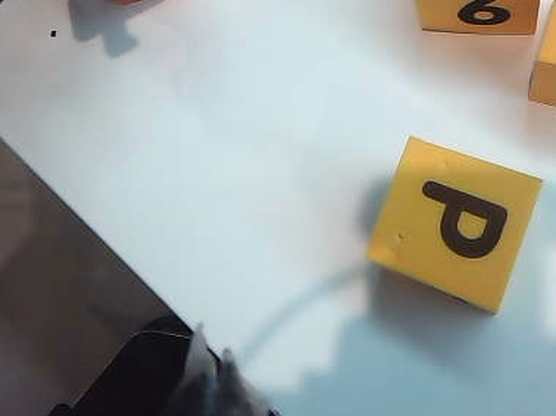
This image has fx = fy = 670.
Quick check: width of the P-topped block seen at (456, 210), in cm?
The P-topped block seen at (456, 210) is roughly 4.9 cm across.
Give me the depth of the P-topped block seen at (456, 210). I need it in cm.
The range from the camera to the P-topped block seen at (456, 210) is 24.6 cm.
